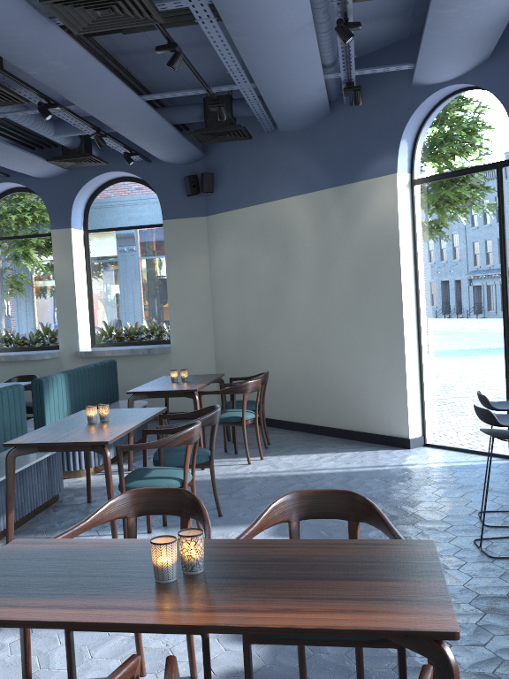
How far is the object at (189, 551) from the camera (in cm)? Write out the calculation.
Edge pixels: (191, 528), (191, 574)
Real span ≈ 13.9 cm
Span in pixels = 574 - 528 = 46 px
Focal length ≈ 780 px
Distance = focal length × real span / span in pixels = 780 × 13.9 / 46 = 235.7 cm
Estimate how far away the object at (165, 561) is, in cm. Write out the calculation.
Edge pixels: (164, 534), (164, 582)
Real span ≈ 14.0 cm
Span in pixels = 582 - 534 = 48 px
Distance = focal length × real span / span in pixels = 780 × 14.0 / 48 = 227.5 cm
